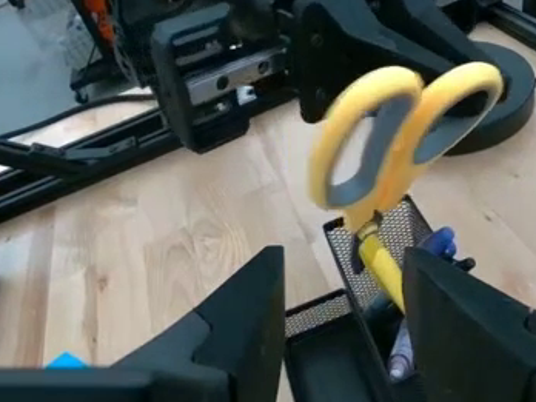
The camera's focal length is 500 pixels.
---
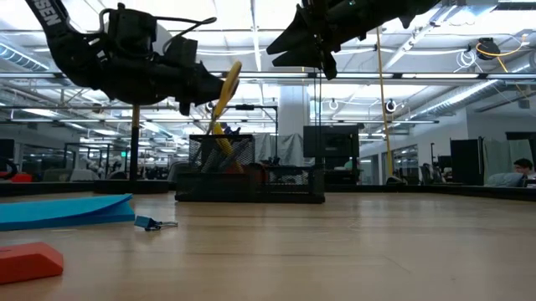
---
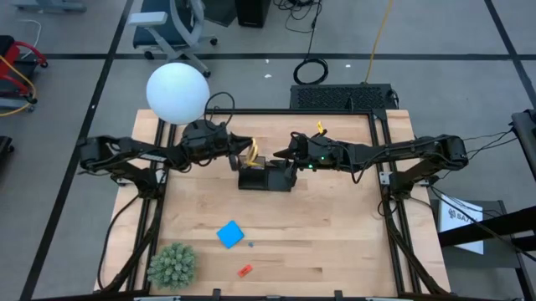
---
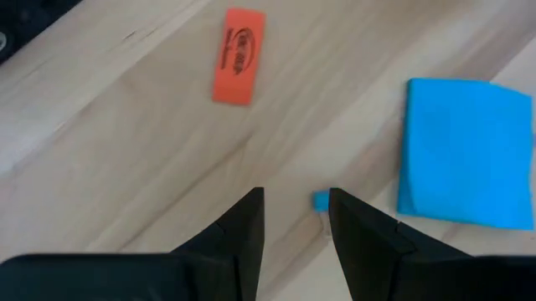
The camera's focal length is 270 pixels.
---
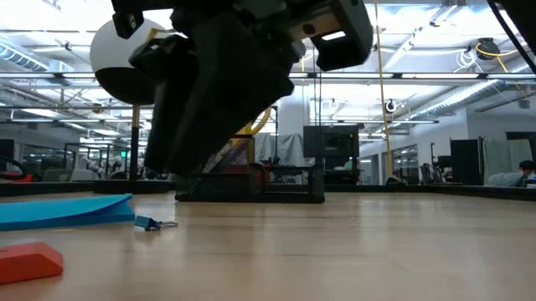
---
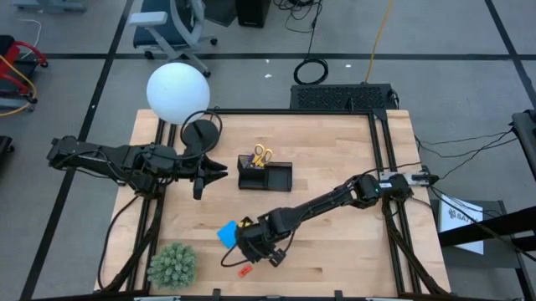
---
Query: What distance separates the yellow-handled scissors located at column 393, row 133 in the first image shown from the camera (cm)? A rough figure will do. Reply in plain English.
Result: It's about 17 centimeters away.
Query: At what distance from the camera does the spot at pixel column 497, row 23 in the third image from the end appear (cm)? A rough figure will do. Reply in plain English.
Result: Depth: 16 centimeters.
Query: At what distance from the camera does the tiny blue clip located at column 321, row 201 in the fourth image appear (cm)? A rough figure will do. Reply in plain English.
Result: That's 14 centimeters.
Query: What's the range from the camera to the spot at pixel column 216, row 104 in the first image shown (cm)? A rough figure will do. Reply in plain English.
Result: The depth is 22 centimeters.
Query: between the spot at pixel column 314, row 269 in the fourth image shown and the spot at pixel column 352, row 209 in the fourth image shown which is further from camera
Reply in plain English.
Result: The spot at pixel column 314, row 269 in the fourth image shown.
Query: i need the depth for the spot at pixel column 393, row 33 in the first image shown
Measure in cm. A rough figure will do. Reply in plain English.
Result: It's roughly 20 centimeters from the lens.
